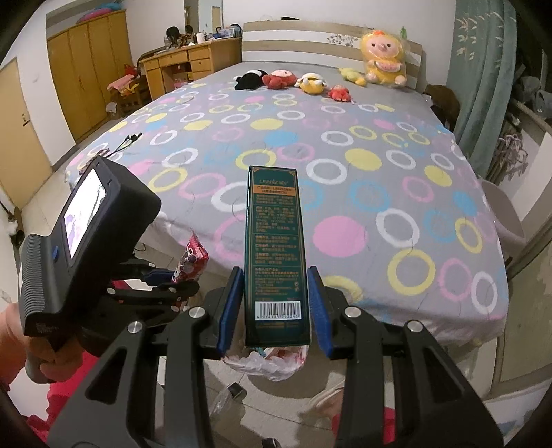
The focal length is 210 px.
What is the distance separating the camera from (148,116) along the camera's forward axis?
87.4cm

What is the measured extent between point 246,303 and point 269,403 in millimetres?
687

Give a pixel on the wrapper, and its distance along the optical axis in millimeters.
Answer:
(193,256), 186 millimeters

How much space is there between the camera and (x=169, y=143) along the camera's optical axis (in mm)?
643

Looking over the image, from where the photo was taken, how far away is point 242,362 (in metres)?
0.436

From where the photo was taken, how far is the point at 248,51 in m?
1.725

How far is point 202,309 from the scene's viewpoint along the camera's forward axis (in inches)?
3.01

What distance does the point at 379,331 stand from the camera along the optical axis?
6.3 centimetres

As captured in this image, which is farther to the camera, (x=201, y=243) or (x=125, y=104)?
(x=125, y=104)

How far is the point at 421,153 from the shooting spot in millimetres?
605

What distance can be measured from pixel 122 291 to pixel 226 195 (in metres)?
0.356

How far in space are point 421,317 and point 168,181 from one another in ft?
2.102

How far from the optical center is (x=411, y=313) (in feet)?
0.955

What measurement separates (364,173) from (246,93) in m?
0.829

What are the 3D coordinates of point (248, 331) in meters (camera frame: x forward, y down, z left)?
(0.099, 0.057, 0.014)

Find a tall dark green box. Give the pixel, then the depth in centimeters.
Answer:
[274, 241], 12.6 centimeters

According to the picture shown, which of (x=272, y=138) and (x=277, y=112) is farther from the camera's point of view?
(x=277, y=112)

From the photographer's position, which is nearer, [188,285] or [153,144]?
[188,285]

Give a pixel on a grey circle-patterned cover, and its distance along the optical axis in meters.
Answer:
(311,165), 0.536 meters

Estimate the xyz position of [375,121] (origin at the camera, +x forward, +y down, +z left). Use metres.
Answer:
(0.763, -0.426, -0.423)
